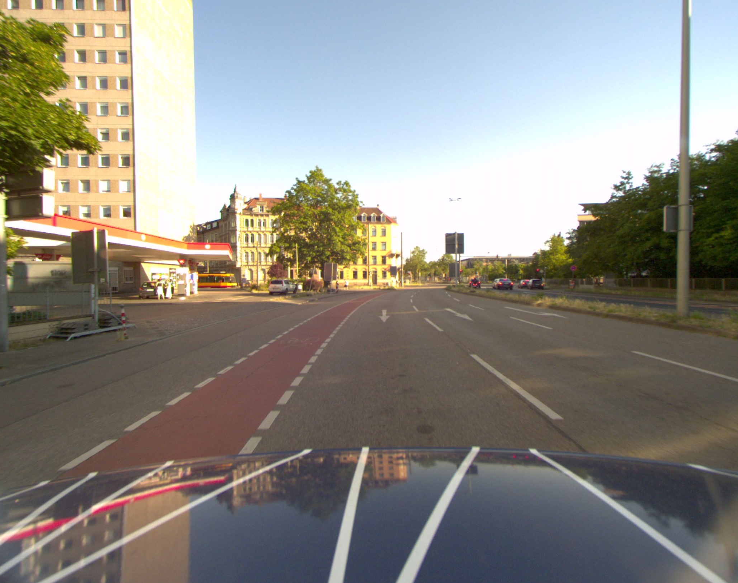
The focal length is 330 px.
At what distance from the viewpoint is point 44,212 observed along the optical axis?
6940 mm

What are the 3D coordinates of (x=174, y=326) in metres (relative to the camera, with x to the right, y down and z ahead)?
(-7.27, 1.29, 12.07)

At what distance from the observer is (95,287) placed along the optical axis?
9.55 meters

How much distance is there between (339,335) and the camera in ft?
32.6

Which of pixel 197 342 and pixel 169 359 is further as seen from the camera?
pixel 197 342

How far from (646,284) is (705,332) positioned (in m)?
36.7

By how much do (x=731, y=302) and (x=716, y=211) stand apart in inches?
281

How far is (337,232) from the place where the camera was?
140 feet

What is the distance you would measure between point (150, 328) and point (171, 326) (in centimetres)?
64

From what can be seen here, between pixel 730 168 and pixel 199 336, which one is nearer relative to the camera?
pixel 199 336

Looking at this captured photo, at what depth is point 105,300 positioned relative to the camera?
34.7 feet

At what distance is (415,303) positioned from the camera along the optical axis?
21.7m

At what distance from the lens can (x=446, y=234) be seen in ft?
139

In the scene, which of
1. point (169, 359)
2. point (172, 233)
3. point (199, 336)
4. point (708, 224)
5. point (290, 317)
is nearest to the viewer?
point (169, 359)

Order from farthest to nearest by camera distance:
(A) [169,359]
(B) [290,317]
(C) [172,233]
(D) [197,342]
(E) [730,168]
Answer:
(C) [172,233] → (E) [730,168] → (B) [290,317] → (D) [197,342] → (A) [169,359]

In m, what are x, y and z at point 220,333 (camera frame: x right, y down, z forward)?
(-4.94, 1.38, 10.76)

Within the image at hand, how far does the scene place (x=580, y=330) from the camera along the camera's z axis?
9949 millimetres

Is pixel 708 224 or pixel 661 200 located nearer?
pixel 708 224

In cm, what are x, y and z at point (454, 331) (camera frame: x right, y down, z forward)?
(261, 123, 1007)

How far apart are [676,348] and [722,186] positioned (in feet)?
76.9

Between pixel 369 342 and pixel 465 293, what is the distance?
22.6 meters

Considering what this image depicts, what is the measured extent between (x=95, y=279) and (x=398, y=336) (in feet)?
29.9

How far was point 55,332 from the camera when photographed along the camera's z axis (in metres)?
8.77
